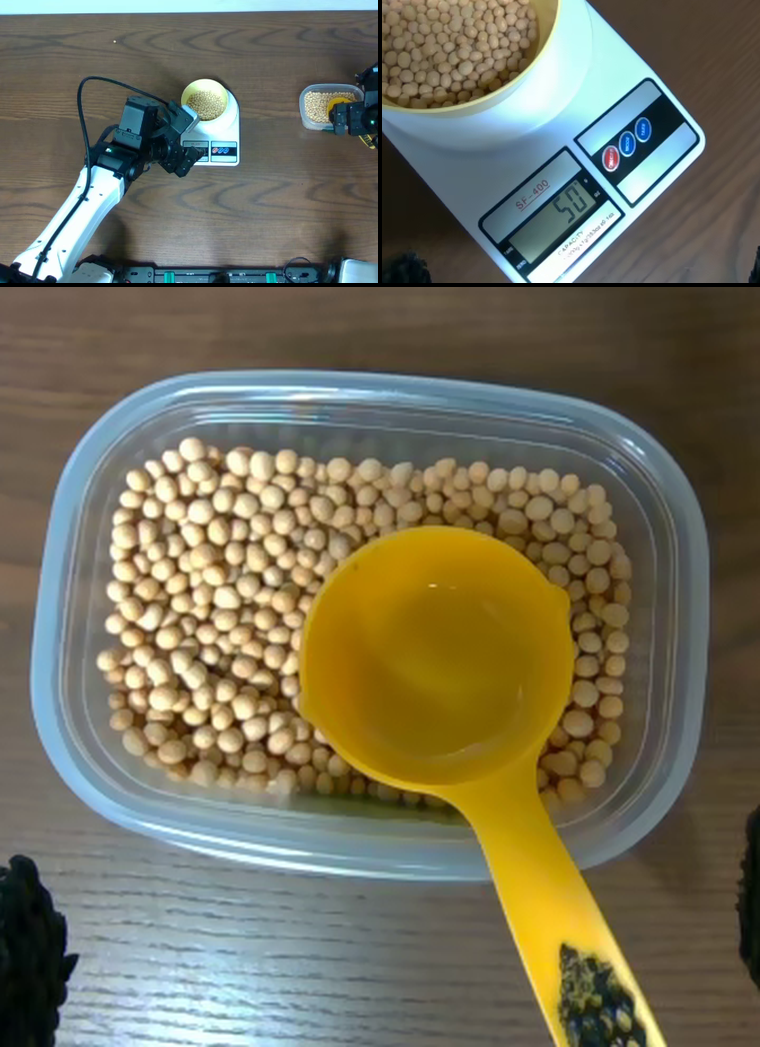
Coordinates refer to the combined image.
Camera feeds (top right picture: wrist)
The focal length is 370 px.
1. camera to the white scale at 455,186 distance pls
0.208 m
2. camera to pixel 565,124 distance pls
0.226 m
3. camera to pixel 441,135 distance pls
0.203 m
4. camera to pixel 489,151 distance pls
0.214 m
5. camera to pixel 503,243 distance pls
0.206 m
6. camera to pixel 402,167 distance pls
0.230 m
